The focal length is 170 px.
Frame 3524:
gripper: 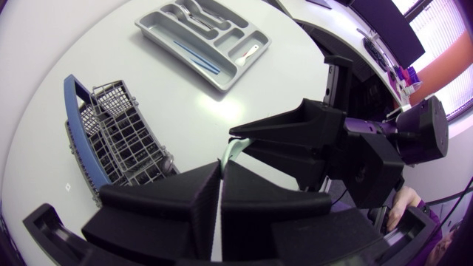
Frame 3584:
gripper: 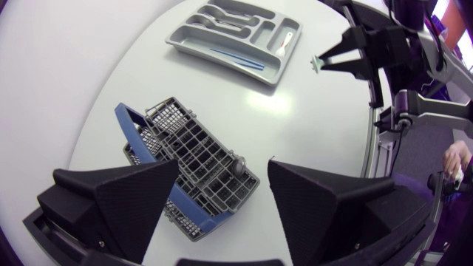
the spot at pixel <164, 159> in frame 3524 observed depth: 21.1 cm.
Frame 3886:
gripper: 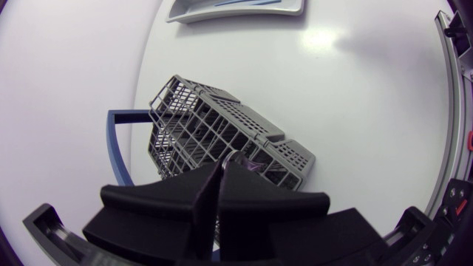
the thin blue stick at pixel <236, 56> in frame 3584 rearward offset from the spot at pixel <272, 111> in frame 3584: 6.2 cm.
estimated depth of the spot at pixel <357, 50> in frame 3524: 82.2 cm.
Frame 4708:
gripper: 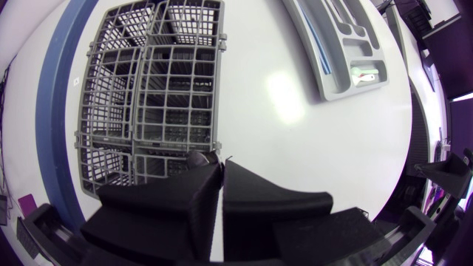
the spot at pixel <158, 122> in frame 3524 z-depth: 36.3 cm.
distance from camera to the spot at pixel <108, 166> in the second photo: 39.1 cm.
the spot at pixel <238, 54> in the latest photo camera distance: 27.0 cm.
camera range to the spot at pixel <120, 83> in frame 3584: 49.0 cm.
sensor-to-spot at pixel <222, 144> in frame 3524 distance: 38.4 cm.
